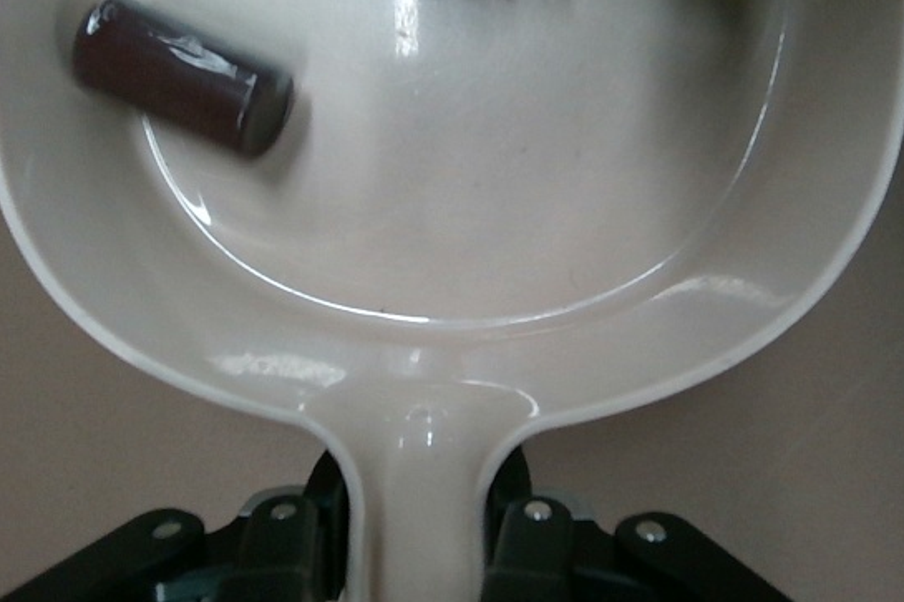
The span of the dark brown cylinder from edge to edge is 2.9cm.
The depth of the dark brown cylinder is 18.3cm.
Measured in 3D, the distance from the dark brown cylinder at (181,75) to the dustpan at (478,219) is 9.6cm.
